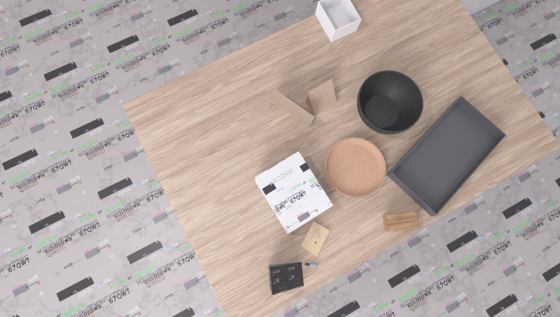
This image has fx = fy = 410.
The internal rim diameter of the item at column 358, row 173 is 160 millimeters.
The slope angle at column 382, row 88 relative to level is 55 degrees.
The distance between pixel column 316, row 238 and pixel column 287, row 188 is 156 millimeters.
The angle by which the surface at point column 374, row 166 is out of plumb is 90 degrees.
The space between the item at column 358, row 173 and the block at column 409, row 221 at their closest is 64 millimeters.
